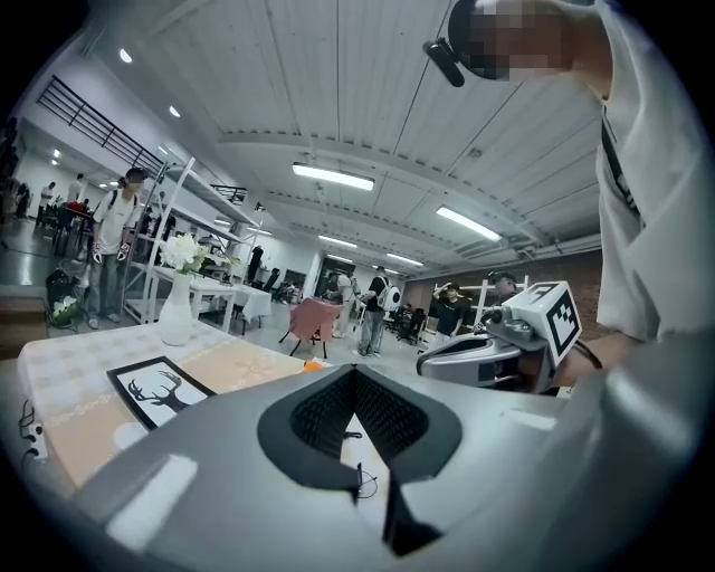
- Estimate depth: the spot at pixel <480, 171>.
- 1.62 meters.
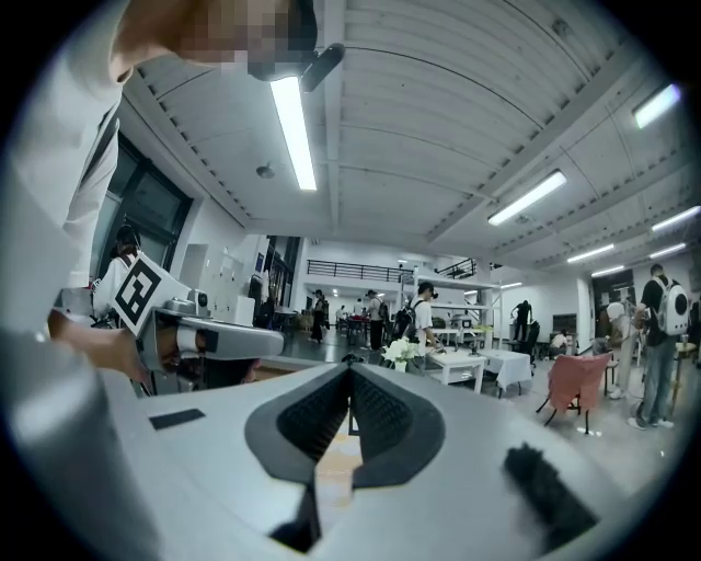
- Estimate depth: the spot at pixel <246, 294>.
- 2.85 meters.
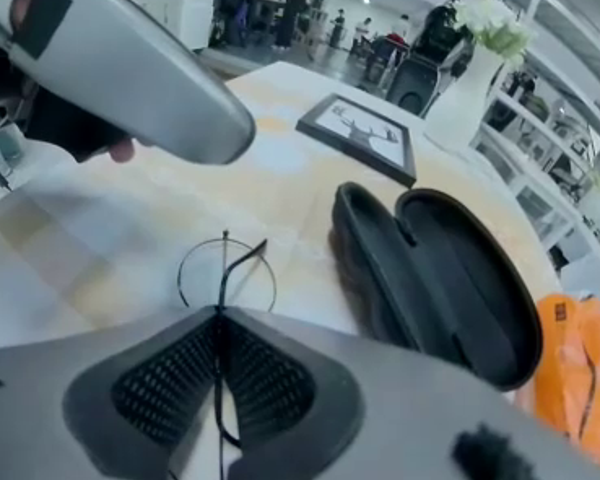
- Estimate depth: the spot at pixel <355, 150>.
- 0.28 meters.
